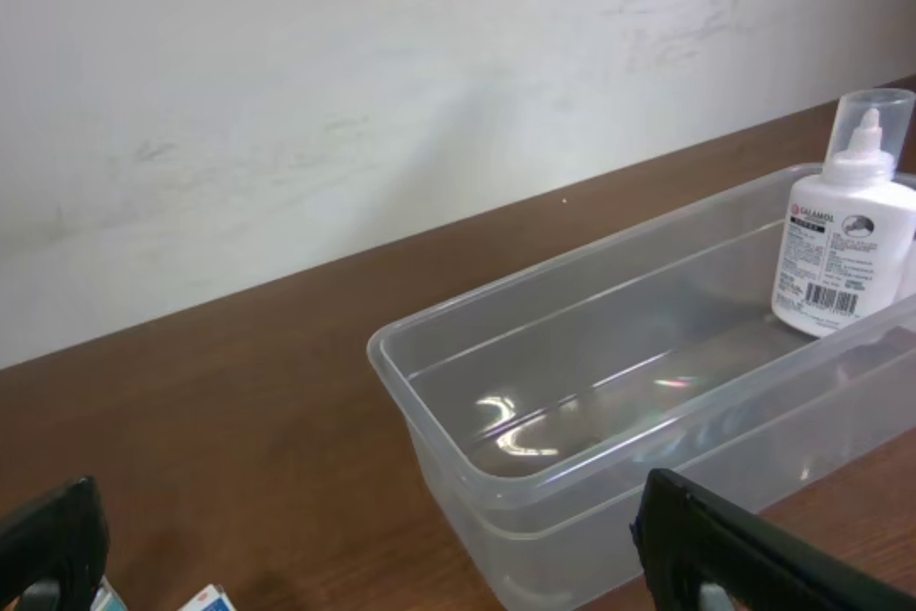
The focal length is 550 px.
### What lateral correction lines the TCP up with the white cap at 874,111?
10.5 in to the right, approximately.

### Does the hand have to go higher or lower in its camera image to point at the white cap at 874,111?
Up in the wrist-cam view.

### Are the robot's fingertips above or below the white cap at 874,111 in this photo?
In the photo, the robot's fingertips are below the white cap at 874,111.

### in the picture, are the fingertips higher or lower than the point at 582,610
The fingertips are higher in the picture.

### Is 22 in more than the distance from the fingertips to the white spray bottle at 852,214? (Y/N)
Y

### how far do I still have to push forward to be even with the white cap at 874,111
About 9.4 in, forward only.

